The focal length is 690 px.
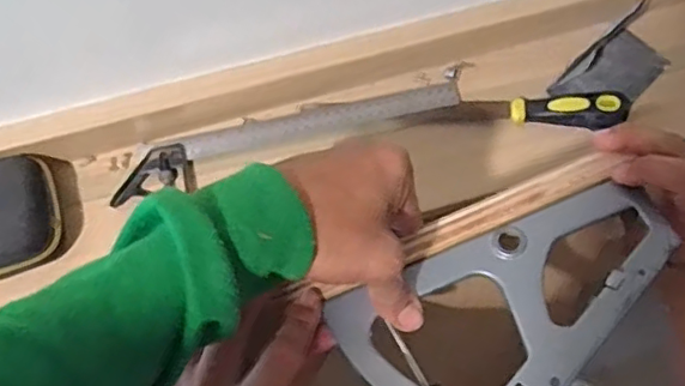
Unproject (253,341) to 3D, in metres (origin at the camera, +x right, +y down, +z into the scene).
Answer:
(-0.053, 0.088, 0.412)

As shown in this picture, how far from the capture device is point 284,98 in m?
0.668

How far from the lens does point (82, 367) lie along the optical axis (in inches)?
10.93

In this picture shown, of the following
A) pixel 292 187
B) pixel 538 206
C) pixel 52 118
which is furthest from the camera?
pixel 52 118

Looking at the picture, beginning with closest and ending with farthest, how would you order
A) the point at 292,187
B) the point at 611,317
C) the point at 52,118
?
1. the point at 292,187
2. the point at 611,317
3. the point at 52,118

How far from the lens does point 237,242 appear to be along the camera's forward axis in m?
0.327

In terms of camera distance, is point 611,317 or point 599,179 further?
point 599,179

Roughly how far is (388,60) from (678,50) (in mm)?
286

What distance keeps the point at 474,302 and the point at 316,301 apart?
152 mm

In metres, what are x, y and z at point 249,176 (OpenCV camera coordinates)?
(-0.046, -0.008, 0.350)

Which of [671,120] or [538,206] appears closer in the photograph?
[538,206]

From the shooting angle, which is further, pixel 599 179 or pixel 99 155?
pixel 99 155

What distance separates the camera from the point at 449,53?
2.224ft

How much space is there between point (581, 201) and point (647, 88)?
289 mm

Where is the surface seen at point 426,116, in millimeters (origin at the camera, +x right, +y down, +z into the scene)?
(82, -73, 669)

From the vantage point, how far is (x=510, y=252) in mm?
429

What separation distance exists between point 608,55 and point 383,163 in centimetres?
40.0

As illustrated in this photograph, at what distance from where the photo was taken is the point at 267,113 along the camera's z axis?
2.207 feet

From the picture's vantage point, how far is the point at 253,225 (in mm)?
332

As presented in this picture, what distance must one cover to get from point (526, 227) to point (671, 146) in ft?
0.361

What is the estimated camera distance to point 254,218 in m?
0.334

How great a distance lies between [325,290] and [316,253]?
8.6 centimetres

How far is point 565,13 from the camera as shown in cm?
66.8
